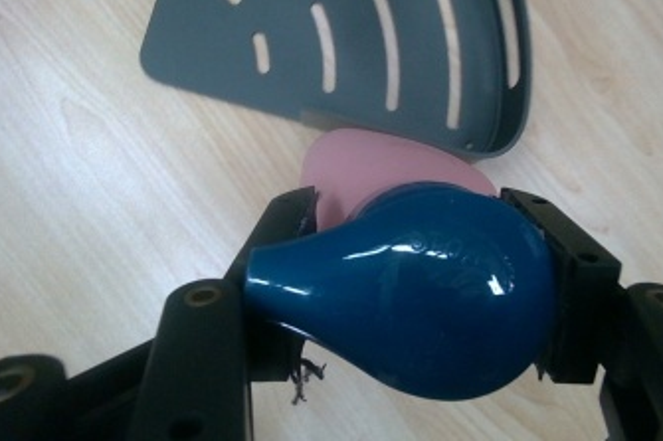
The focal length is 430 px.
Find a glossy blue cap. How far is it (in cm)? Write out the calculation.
Location: (410, 287)
Edges: (271, 245), (553, 324)
Size in the image = √((553 - 271)² + (324 - 245)²) = 293 px
Actual size ≈ 5.3 cm
Distance from the camera = focal length × actual size / size in the image = 430 × 5.3 / 293 = 7.8 cm
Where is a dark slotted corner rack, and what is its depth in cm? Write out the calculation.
Location: (341, 56)
Edges: (141, 61), (529, 61)
Size in the image = 529 - 141 = 388 px
Actual size ≈ 22.4 cm
Distance from the camera = focal length × actual size / size in the image = 430 × 22.4 / 388 = 24.8 cm
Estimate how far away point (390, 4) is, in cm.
27.0
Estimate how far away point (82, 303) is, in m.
0.246
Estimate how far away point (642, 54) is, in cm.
29.2
